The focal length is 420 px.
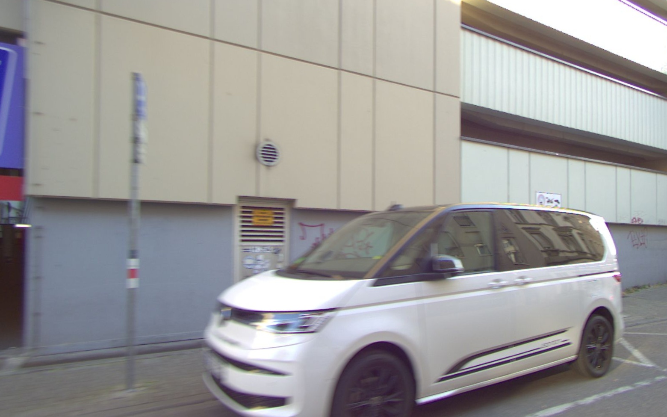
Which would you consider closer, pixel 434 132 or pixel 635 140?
pixel 434 132

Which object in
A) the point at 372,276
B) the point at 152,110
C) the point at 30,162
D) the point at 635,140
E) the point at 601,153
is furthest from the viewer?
the point at 601,153

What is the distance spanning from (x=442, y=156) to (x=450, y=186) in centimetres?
63

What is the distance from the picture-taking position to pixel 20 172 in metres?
5.48

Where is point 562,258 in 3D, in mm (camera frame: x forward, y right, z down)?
(4485, 2517, 533)

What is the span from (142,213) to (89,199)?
663mm

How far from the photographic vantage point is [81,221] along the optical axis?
5846 mm

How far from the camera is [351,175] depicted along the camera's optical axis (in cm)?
763

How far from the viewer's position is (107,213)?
6.00m

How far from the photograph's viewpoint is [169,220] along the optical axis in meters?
6.39

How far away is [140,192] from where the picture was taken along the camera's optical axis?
6061 mm

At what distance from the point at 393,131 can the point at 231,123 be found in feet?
10.1

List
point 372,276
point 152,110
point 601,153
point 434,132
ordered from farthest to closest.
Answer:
point 601,153 > point 434,132 > point 152,110 > point 372,276

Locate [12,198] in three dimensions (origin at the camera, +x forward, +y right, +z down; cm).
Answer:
(554, -404, -11)

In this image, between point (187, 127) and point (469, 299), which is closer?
point (469, 299)

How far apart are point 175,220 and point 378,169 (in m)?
3.63

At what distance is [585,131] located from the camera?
11685 millimetres

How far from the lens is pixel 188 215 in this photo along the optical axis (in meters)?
6.47

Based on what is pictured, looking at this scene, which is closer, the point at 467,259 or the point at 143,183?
the point at 467,259

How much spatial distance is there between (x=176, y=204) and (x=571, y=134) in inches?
449

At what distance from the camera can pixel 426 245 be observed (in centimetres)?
350

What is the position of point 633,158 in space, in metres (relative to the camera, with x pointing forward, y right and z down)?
(15.78, 11.58, -1.85)

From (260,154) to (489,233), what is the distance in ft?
13.5
